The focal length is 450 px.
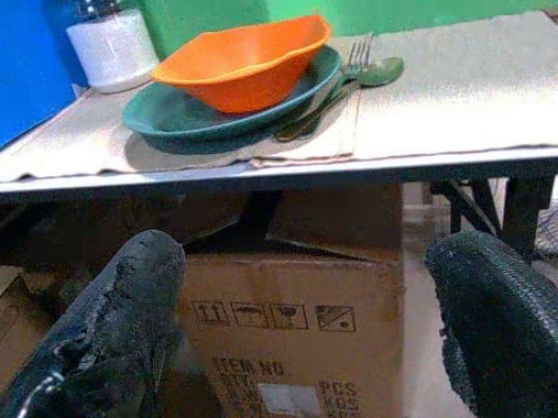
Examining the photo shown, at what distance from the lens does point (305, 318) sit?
0.60 metres

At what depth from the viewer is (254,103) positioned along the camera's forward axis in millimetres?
410

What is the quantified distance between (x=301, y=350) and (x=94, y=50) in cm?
51.2

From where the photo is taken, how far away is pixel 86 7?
0.57m

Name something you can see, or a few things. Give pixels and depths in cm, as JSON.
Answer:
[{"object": "bowl", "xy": [244, 61], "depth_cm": 52.9}]

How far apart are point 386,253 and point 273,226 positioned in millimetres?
151

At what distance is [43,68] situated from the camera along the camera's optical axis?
0.59 meters

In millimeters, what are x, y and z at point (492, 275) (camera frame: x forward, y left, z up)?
(77, -37, -12)

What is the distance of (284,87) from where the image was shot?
0.41 m

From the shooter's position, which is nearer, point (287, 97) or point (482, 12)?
point (287, 97)

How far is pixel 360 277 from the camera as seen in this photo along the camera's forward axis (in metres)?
0.54

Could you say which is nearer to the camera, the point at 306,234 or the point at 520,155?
the point at 520,155

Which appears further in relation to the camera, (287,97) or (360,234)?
(360,234)

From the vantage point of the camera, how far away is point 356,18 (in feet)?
1.97

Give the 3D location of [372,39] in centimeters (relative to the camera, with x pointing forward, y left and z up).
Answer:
(60.2, -12.7, 23.1)

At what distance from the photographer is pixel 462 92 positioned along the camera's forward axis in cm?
42.8

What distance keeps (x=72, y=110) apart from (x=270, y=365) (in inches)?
19.03

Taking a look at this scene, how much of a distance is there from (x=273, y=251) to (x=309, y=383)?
26.7 cm
